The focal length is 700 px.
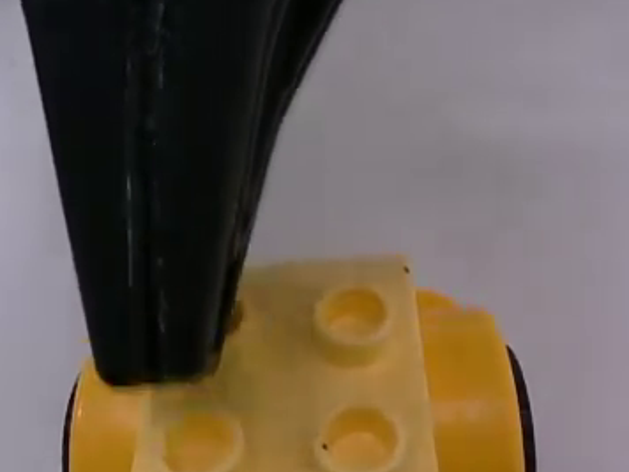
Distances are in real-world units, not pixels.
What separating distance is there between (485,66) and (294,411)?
0.447 feet

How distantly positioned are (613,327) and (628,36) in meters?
0.102

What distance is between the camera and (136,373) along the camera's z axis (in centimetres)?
6.5

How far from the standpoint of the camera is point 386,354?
8.1 centimetres

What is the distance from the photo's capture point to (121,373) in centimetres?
6.5

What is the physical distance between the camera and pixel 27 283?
0.474 ft

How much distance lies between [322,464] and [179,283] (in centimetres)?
2.5

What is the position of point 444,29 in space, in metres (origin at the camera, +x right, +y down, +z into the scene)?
(0.037, -0.058, 0.203)

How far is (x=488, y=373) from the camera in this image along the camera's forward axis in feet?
0.293

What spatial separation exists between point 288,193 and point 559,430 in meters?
0.077

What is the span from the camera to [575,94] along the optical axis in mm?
176

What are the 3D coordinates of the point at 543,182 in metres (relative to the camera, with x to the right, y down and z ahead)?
(0.050, -0.011, 0.154)

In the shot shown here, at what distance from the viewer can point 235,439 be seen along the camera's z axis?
2.87 inches

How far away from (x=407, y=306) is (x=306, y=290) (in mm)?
13

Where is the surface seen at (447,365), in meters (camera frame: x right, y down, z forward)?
(0.017, 0.017, 0.090)

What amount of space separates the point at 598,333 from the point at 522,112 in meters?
0.067

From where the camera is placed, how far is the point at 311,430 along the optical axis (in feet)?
0.248

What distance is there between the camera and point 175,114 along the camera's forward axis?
2.30 inches

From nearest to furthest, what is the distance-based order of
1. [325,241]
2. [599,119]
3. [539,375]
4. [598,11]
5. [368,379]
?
[368,379], [539,375], [325,241], [599,119], [598,11]

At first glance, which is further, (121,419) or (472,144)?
(472,144)

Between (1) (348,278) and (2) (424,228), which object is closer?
(1) (348,278)

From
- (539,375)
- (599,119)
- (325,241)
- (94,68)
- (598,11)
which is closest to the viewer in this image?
(94,68)

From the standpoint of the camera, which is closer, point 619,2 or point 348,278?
point 348,278
